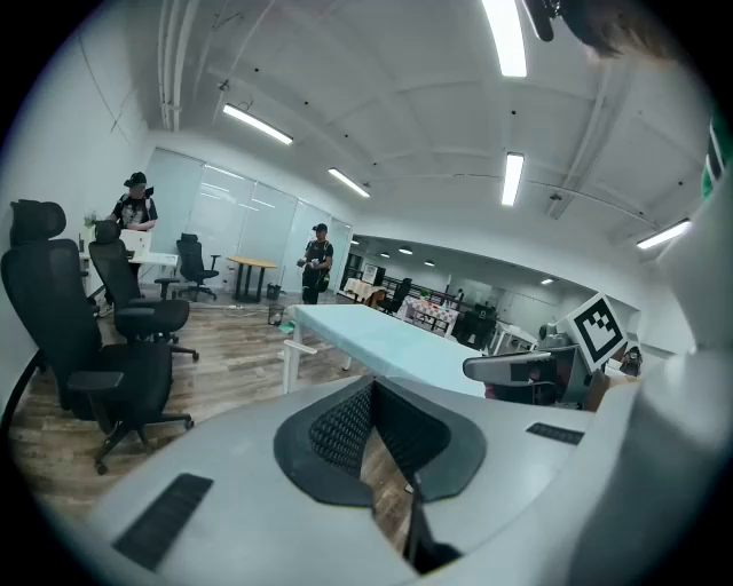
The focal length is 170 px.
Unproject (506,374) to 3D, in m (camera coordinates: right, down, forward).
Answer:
(0.144, 0.087, 0.144)

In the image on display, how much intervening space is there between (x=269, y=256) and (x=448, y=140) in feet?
14.33

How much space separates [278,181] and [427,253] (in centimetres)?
474.1

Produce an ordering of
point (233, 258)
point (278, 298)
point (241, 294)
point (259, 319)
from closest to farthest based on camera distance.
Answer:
point (259, 319) → point (233, 258) → point (241, 294) → point (278, 298)

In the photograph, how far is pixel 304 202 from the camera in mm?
3945

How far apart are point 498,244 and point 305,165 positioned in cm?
497.6

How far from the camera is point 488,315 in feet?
7.66

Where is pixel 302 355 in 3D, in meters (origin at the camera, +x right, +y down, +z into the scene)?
(-0.743, 0.711, 1.813)

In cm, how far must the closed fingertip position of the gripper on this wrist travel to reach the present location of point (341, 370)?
186.7

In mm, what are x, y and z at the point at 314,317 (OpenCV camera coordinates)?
(-337, 156, 1031)

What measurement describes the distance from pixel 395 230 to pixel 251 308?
4053mm

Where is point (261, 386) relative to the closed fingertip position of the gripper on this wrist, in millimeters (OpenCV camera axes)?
(-873, 707, 1056)

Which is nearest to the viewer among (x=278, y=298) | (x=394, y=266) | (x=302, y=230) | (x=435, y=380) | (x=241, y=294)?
(x=435, y=380)

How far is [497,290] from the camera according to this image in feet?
14.51

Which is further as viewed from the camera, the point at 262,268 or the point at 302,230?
the point at 302,230

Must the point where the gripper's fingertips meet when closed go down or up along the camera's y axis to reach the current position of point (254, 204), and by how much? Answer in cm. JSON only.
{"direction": "up", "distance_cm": 190.4}

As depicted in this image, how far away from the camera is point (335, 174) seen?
309.2 cm

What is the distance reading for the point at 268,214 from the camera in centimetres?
333.3

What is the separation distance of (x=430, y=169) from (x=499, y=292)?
386.3 cm

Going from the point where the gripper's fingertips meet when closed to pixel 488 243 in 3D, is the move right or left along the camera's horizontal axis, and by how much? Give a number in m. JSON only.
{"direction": "right", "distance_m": 2.733}

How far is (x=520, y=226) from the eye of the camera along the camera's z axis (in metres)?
2.99

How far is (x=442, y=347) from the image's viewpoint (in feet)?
3.62

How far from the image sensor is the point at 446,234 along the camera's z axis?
4.00m

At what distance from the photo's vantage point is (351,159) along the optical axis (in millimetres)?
3465

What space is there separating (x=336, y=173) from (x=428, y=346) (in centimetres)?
356.0

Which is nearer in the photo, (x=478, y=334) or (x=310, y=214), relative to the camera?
(x=478, y=334)

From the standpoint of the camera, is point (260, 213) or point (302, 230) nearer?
point (260, 213)
